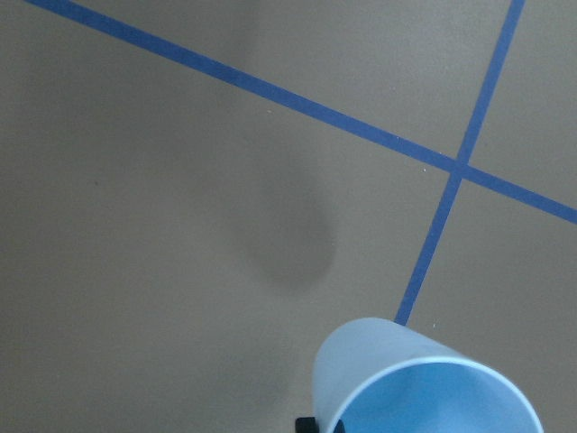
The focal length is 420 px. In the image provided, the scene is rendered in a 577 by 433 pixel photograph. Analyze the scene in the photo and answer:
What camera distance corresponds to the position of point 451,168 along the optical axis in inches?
11.67

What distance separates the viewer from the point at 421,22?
28.3cm

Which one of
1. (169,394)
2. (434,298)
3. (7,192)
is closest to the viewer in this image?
(7,192)

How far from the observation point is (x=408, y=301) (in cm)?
30.2

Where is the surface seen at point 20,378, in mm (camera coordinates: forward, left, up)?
(265, 171, -102)

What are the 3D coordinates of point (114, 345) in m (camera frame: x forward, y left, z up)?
(0.273, 0.113, -0.083)

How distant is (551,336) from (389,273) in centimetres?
14.5

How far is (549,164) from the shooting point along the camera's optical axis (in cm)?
30.8

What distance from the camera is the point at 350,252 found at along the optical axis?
11.45 inches

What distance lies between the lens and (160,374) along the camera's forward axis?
279mm

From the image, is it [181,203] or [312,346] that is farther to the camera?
[312,346]

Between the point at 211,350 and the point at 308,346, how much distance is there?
6.7cm

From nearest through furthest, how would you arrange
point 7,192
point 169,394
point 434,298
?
point 7,192 < point 169,394 < point 434,298

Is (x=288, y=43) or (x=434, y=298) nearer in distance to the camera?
(x=288, y=43)

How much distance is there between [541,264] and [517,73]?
0.142 meters

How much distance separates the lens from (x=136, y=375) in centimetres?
27.7

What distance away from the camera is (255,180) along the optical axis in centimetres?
27.6

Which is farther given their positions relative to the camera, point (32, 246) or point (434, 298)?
point (434, 298)

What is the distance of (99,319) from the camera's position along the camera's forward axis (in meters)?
0.270

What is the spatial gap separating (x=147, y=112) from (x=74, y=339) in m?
0.153

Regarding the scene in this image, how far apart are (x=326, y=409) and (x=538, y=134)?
256 mm

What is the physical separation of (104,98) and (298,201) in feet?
0.451

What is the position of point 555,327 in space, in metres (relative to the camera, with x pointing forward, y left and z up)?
(0.324, -0.207, -0.085)
